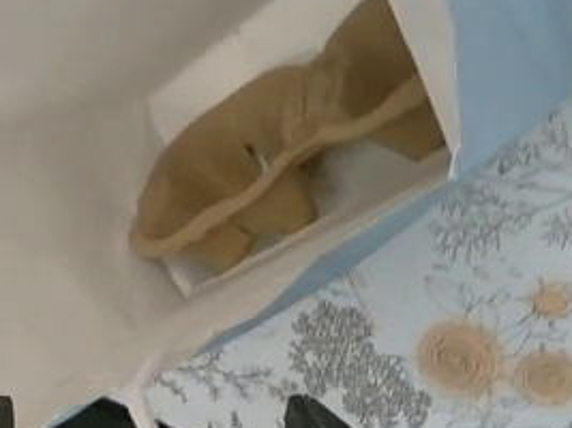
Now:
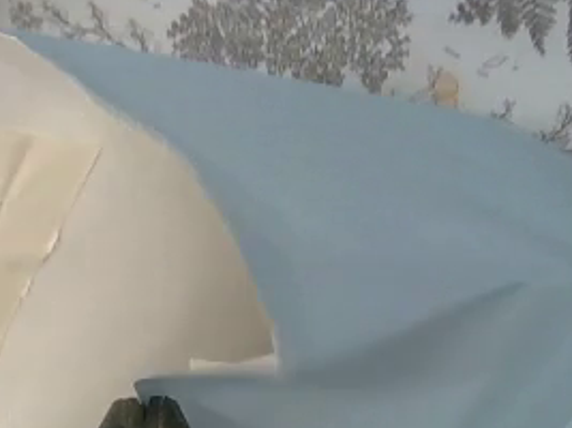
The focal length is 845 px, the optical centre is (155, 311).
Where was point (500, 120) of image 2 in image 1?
hidden
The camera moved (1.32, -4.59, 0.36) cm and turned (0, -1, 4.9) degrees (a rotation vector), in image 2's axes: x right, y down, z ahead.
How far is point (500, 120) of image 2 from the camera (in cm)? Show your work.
Same point in image 1: hidden, so can't triangulate
Estimated depth ≈ 35.3 cm
